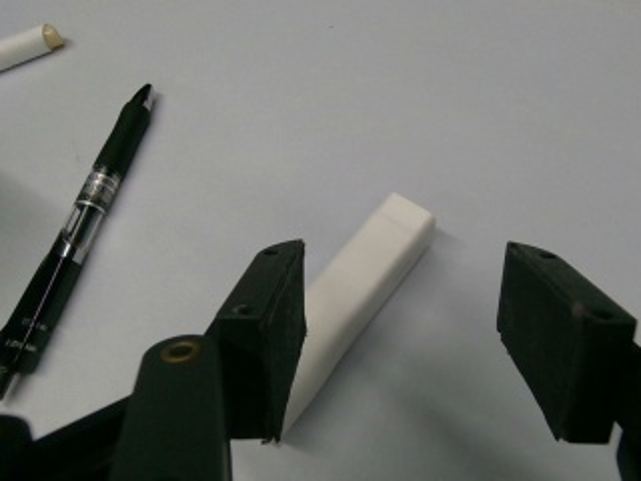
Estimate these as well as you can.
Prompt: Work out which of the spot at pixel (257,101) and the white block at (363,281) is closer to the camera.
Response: The white block at (363,281)

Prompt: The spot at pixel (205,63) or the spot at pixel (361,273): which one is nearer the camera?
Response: The spot at pixel (361,273)

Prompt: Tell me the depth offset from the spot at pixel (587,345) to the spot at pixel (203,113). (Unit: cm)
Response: 15.2 cm

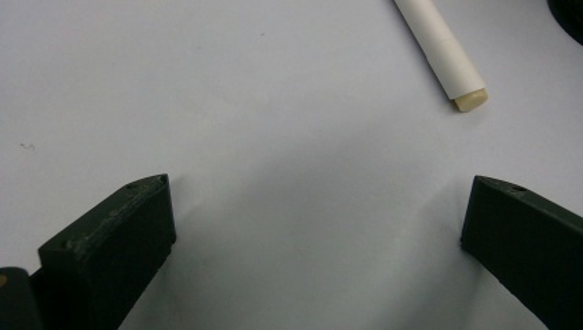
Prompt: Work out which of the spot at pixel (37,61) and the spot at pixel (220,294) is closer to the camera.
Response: The spot at pixel (220,294)

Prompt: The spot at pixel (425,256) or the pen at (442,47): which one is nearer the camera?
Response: The spot at pixel (425,256)

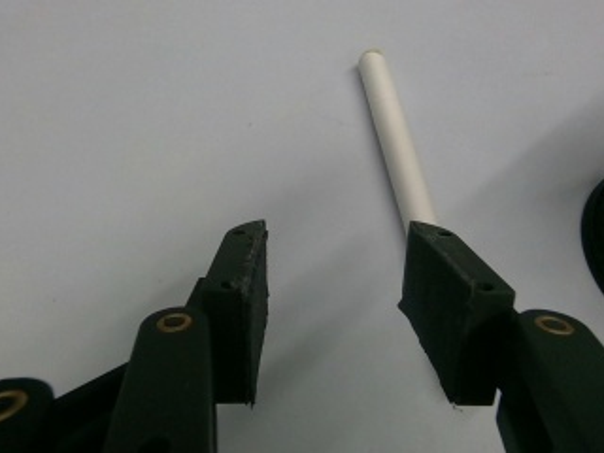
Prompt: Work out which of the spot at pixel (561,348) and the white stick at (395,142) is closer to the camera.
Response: The spot at pixel (561,348)

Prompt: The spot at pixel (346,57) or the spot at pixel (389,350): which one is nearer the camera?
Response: The spot at pixel (389,350)

